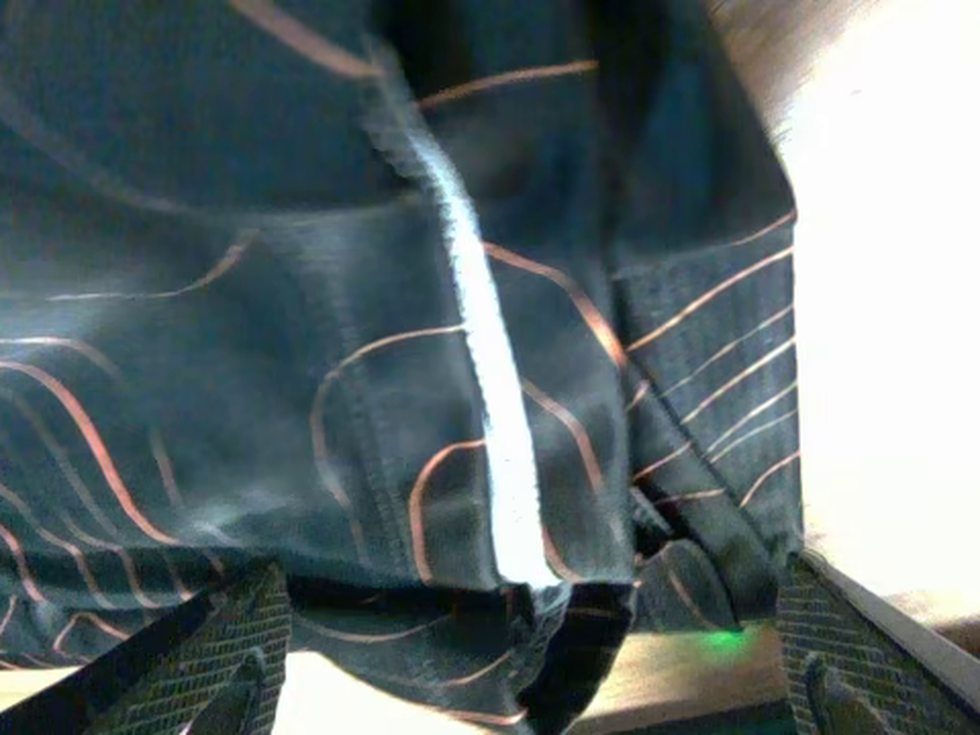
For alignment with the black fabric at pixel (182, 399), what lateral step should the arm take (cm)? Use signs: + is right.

-6.0

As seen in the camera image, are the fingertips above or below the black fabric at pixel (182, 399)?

below

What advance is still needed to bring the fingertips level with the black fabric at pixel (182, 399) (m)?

0.029

